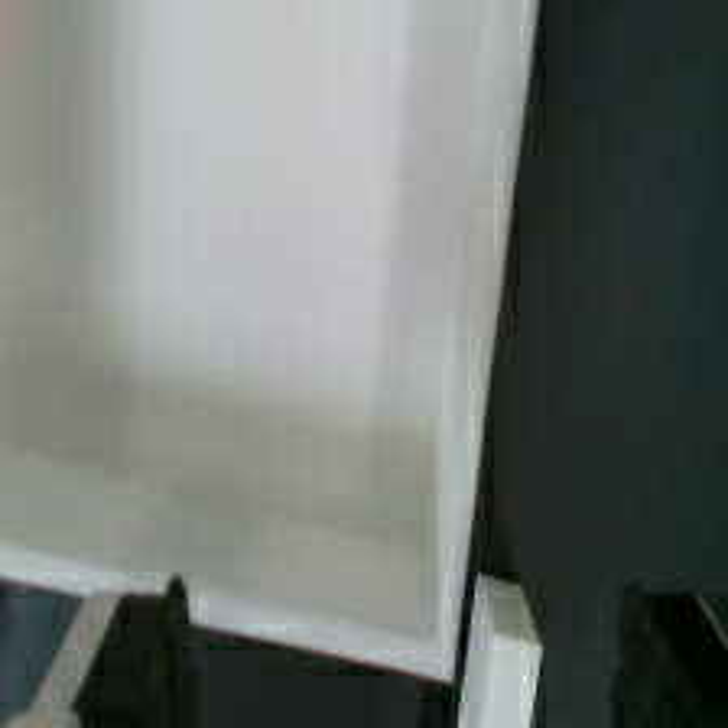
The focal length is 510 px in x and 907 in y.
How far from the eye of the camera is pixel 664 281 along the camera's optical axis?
0.732ft

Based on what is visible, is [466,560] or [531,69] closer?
[531,69]

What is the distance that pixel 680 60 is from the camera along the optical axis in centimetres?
21.1

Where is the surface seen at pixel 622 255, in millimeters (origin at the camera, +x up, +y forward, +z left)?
(25, 221, -108)

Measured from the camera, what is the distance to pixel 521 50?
0.21m

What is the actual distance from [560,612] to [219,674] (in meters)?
0.16

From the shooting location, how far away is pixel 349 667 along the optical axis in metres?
0.24

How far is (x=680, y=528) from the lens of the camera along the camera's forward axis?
0.784ft

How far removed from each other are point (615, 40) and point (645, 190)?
0.04 metres

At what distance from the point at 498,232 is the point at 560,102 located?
0.04 m

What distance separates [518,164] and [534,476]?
79mm

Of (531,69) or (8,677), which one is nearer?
(531,69)

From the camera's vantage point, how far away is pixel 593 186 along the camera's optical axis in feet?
0.71

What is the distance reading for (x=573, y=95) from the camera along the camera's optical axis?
212 millimetres

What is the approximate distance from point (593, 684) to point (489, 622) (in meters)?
0.07

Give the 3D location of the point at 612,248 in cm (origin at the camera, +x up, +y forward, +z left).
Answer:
(2.6, 22.1, -10.4)

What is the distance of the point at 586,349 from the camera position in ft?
0.74

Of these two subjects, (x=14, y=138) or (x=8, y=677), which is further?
(x=8, y=677)

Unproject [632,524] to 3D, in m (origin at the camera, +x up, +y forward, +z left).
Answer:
(-0.043, 0.238, -0.122)

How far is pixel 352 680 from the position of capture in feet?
0.81

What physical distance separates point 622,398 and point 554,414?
0.100 feet
